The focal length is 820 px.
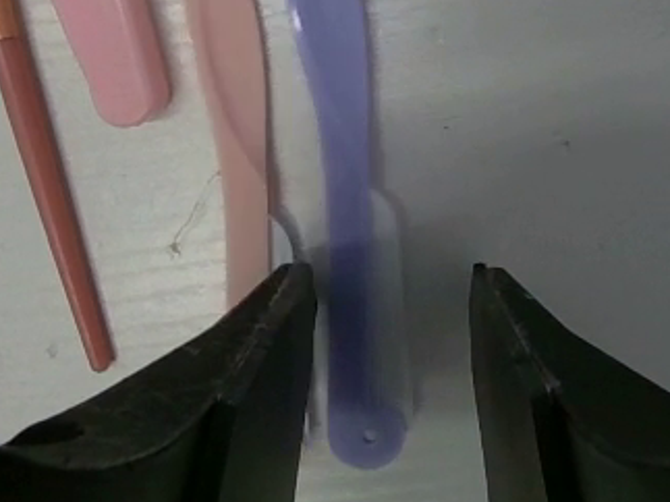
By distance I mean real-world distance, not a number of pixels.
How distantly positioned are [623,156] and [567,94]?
0.015m

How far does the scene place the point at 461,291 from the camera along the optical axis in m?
0.152

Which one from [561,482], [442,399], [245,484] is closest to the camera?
[561,482]

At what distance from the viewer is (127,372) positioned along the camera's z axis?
16.9 cm

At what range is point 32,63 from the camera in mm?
150

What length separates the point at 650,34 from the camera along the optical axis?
131 millimetres

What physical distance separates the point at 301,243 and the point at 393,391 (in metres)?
0.034

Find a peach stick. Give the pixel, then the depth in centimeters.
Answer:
[231,81], 14.5 centimeters

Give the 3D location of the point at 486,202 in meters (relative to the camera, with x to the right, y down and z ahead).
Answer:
(0.027, -0.009, 0.146)

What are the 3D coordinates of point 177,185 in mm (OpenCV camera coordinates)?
(-29, -12, 154)

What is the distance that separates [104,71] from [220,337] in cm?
6.2

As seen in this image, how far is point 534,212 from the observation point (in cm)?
14.5

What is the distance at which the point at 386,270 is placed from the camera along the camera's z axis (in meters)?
0.152

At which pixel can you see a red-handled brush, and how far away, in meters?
[13,110], 0.151 meters

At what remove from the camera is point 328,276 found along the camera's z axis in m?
0.154

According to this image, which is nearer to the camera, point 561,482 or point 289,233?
point 561,482

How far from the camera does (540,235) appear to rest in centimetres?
14.6

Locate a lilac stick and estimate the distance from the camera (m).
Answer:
[341,173], 0.147 m

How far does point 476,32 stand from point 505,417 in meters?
0.067

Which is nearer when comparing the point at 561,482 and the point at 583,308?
the point at 561,482
